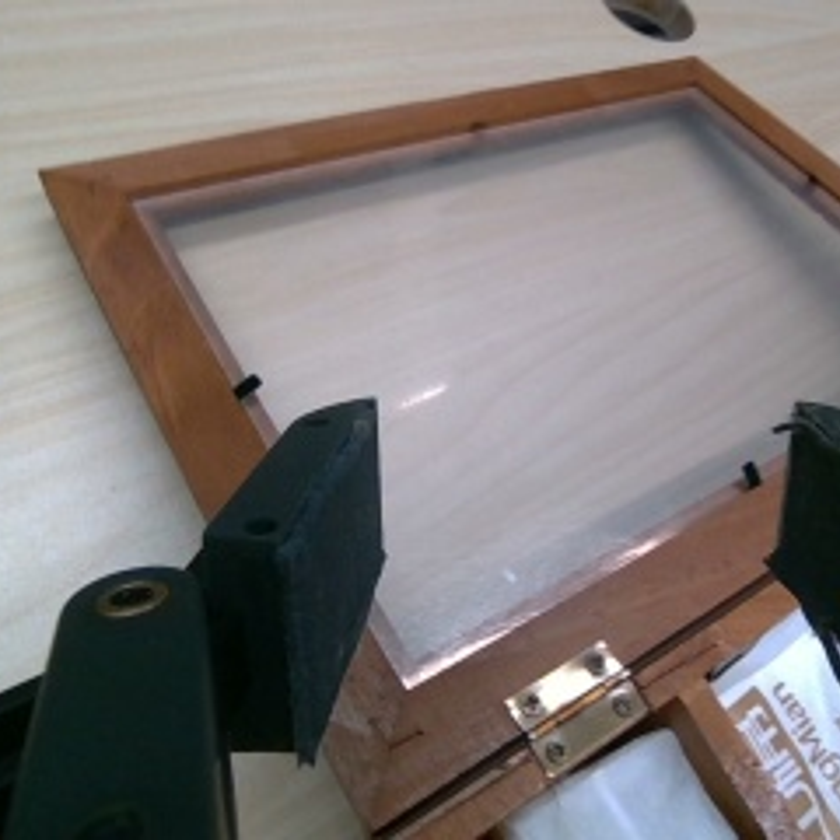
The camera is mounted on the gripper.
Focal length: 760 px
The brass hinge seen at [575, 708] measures 16 mm across.
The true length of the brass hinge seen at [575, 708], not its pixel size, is 23 mm.
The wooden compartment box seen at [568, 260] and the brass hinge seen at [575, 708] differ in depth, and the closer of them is the brass hinge.
